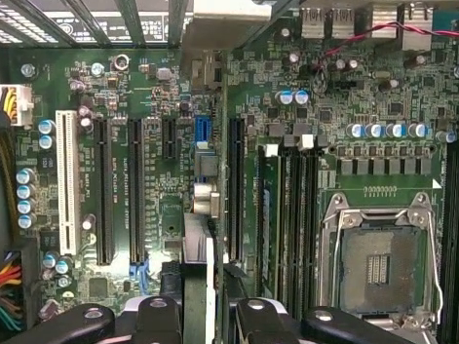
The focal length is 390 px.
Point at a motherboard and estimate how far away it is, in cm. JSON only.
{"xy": [310, 152], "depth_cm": 23.2}
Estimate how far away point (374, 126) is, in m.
0.234
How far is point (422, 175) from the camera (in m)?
0.247
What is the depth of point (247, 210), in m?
0.243
